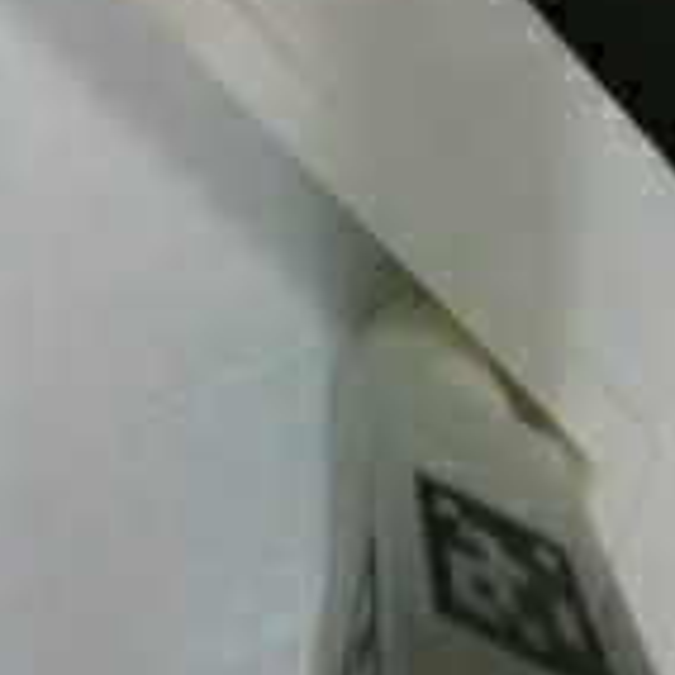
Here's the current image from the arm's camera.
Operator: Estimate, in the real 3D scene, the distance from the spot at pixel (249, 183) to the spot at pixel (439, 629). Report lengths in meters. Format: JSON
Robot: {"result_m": 0.075}
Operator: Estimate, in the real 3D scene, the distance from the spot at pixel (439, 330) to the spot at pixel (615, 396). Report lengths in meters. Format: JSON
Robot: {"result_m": 0.029}
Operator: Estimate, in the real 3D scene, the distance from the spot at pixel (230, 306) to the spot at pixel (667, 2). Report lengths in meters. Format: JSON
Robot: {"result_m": 0.083}
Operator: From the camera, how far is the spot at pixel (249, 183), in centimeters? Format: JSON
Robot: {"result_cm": 13.2}
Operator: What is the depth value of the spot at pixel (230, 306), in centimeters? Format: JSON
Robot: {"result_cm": 13.5}
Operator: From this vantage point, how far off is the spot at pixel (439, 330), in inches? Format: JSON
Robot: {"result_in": 4.8}
